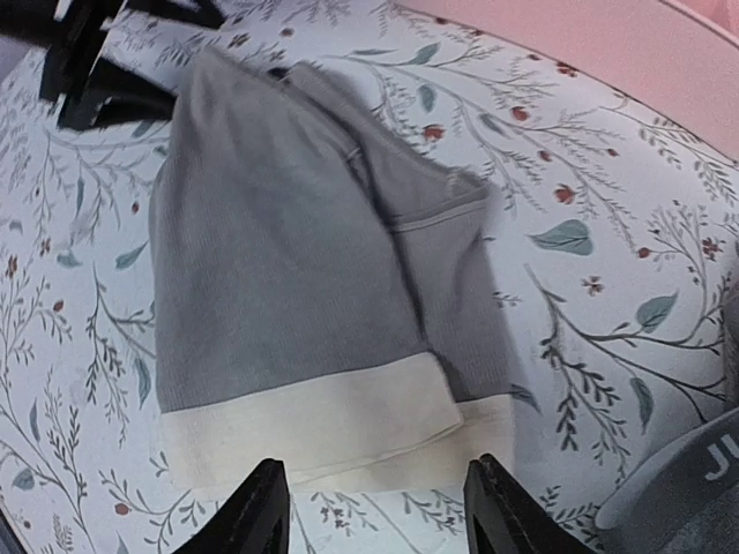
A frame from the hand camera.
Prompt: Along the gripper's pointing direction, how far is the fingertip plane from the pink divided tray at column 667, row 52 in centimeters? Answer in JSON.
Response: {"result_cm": 12.3}

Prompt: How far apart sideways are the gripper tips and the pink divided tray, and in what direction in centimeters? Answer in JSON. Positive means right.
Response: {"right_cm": 16.1}

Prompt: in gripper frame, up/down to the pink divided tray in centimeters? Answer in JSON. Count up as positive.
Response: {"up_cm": 13.4}

